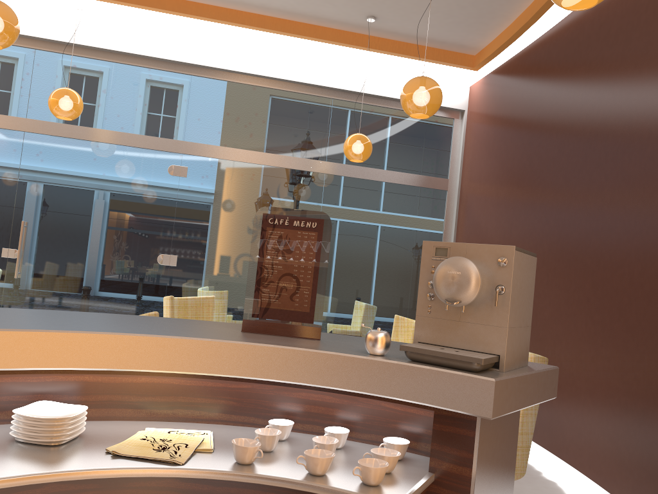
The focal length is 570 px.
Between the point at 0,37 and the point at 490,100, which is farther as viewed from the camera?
the point at 490,100

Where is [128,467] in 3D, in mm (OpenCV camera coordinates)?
(-462, 509, 1315)

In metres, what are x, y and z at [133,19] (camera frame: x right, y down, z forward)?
(-2.13, -2.49, 6.23)

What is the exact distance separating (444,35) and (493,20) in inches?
23.5

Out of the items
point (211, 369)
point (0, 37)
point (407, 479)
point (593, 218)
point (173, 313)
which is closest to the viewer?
point (407, 479)

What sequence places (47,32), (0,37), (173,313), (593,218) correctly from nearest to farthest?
(0,37) < (593,218) < (173,313) < (47,32)

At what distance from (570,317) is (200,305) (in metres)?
3.15

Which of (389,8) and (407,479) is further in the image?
(389,8)

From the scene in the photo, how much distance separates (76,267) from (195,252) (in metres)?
1.26

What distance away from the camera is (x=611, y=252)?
3969 millimetres

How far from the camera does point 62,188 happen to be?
20.1 ft

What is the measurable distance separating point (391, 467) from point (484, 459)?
0.84 ft

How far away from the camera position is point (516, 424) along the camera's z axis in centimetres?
176

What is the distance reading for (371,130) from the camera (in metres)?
6.83

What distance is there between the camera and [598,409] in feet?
12.9

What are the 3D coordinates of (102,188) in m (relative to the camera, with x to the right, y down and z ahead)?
(-2.46, -0.64, 6.20)

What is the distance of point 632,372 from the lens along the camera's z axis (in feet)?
11.7

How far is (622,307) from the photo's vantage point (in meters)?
3.76

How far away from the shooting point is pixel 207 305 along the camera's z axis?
5239 millimetres

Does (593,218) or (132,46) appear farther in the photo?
(132,46)

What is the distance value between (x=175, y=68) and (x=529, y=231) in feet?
13.7

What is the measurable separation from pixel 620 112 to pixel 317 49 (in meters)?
3.57

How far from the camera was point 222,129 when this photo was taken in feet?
21.3
